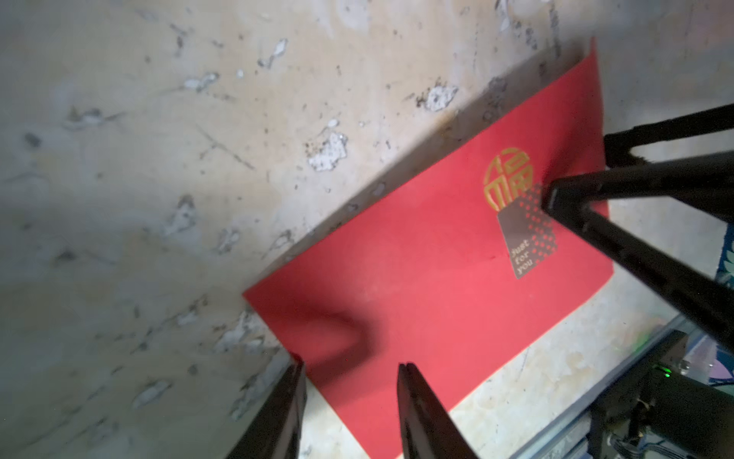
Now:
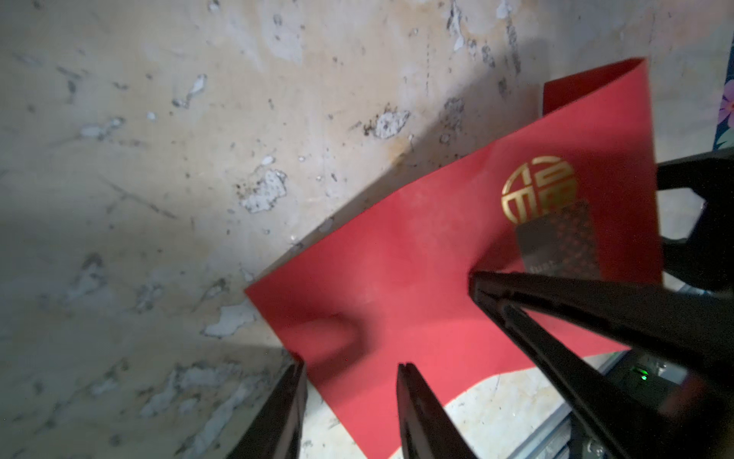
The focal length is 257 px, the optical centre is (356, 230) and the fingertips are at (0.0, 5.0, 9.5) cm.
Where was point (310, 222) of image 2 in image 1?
[365, 184]
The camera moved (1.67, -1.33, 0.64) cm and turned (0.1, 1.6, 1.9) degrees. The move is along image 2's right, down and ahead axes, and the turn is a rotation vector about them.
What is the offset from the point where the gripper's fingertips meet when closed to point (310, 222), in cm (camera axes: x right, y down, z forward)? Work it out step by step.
Same point in image 1: (365, 184)
Lens distortion: small
Corrected for the turn = (365, 184) rotated by (-0.1, -1.6, -1.9) degrees = (356, 184)
Shift in x = 356 - 310 = 46 px
Pixels from centre = 356 - 356 = 0 px
Depth = (focal length * move right - pixels from centre * move ahead) / shift = (257 * 1.67 - 0 * 0.64) / 46 = (429.19 - 0) / 46 = 429.19 / 46 = 9.3 cm
Right of the camera = (x - centre x) * depth / focal length = (310 - 356) * 9.3 / 257 = -1.7 cm
Down from the camera = (y - centre y) * depth / focal length = (222 - 230) * 9.3 / 257 = -0.3 cm
From the fingertips = (right, down, depth) - fingertips = (-1.7, -0.3, 9.3) - (0.0, 5.0, 9.5) = (-1.7, -5.3, -0.2) cm
If I closed now, would that point be between the fingertips? no
